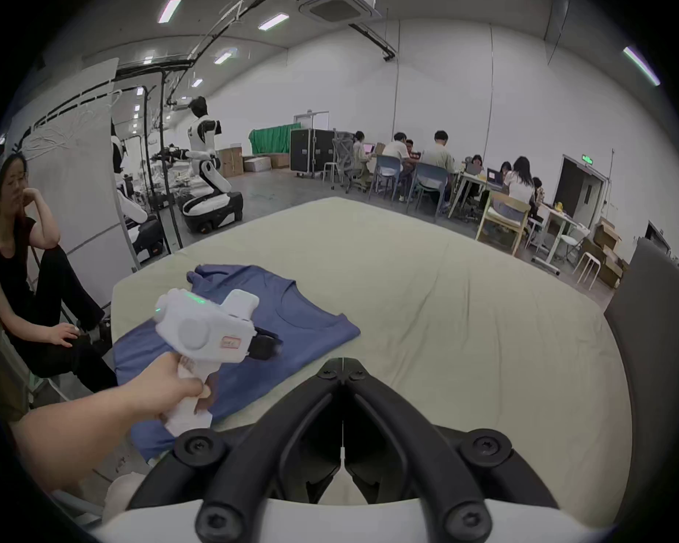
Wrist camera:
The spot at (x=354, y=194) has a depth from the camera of 372.6cm.
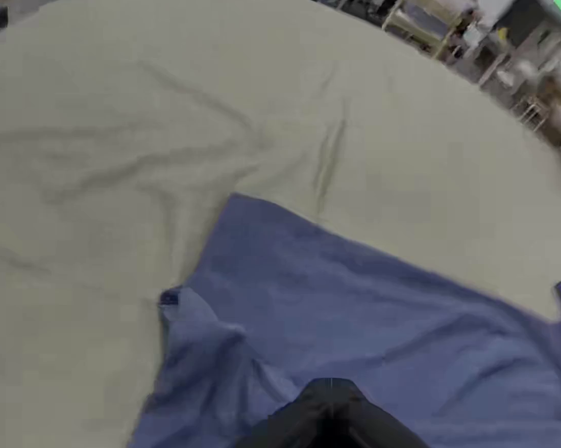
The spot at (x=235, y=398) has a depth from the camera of 17.6cm.
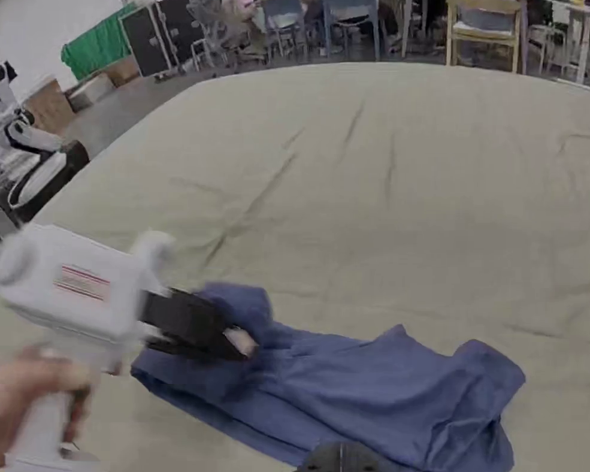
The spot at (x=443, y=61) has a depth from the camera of 295.9cm.
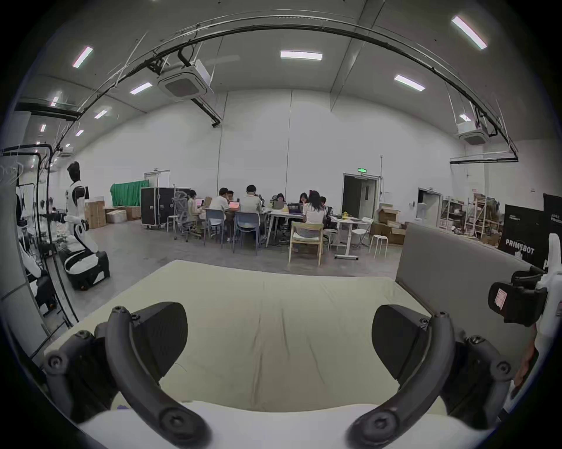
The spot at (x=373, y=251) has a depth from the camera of 367.1cm.
